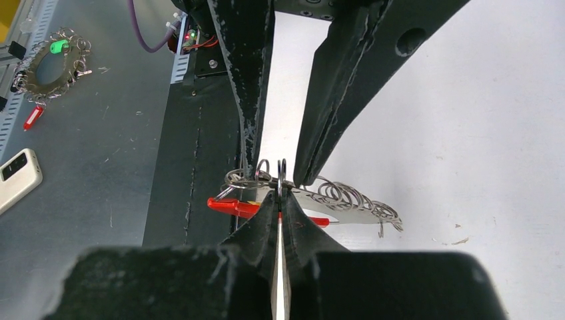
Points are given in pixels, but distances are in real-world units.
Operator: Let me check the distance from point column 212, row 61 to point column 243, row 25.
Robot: Roughly 15.8 inches
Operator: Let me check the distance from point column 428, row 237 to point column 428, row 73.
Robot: Roughly 8.2 inches
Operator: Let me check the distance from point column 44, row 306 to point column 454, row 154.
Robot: Roughly 22.7 inches
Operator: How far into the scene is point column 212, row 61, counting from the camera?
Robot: Roughly 17.8 inches
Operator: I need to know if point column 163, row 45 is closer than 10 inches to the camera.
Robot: No
